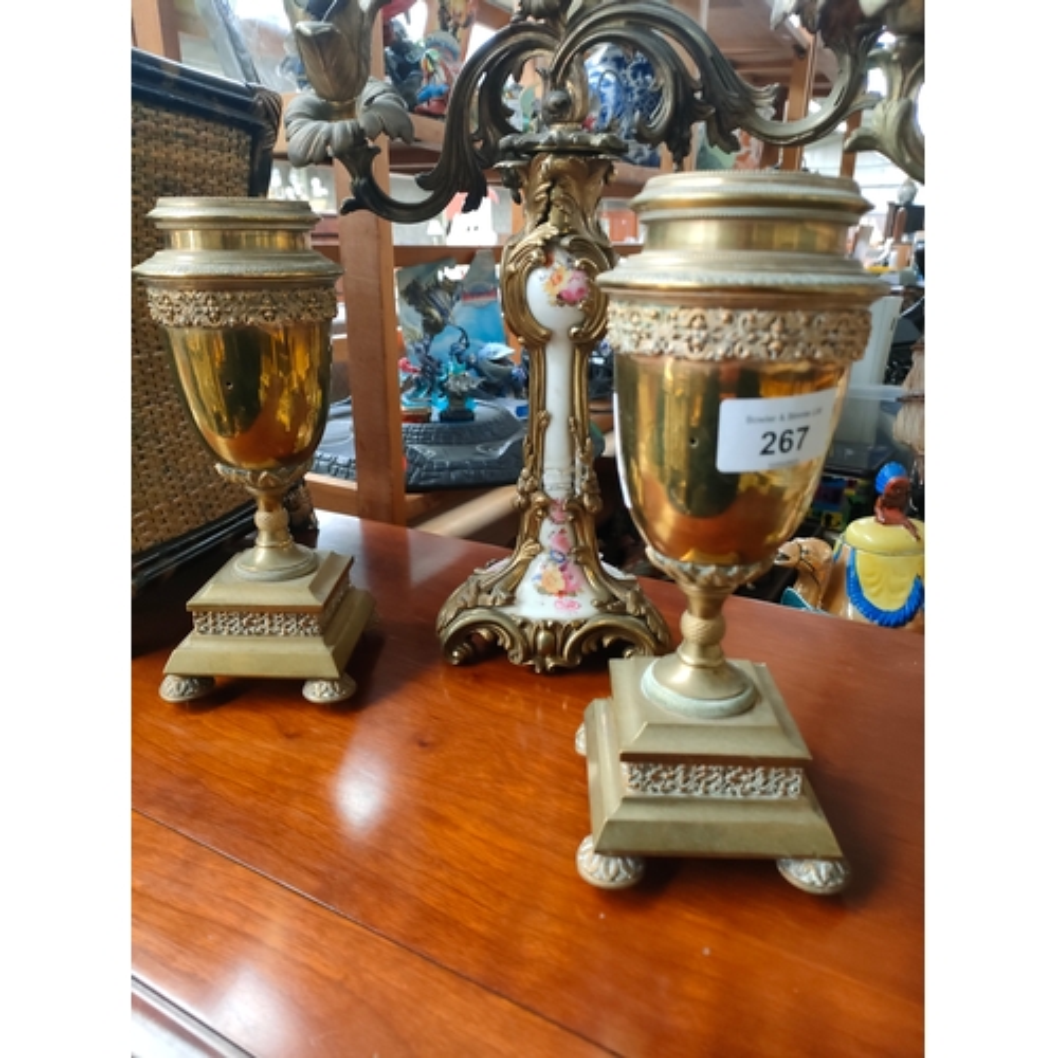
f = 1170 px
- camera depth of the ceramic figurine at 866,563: 82.6 centimeters
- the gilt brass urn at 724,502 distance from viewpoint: 44.5 centimeters
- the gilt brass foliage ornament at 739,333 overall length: 9.3 centimeters
